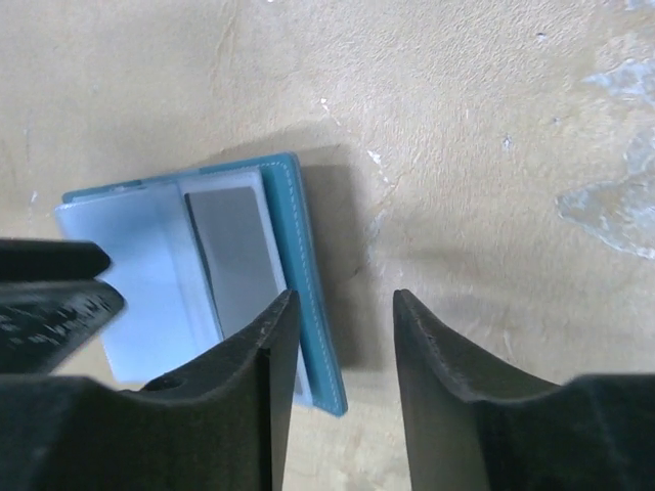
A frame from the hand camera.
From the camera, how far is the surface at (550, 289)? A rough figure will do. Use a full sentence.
The distance from the camera to the surface at (550, 289) is 15 cm.

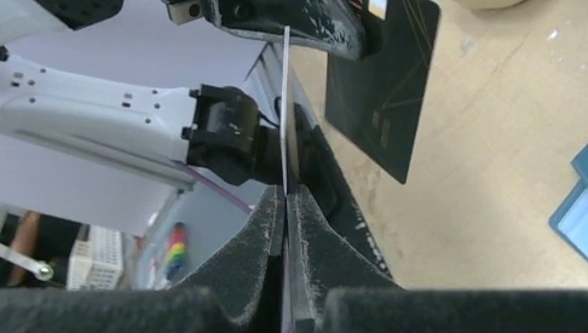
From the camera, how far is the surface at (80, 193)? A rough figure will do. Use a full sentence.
The distance from the camera to the surface at (80, 193) is 106 cm.

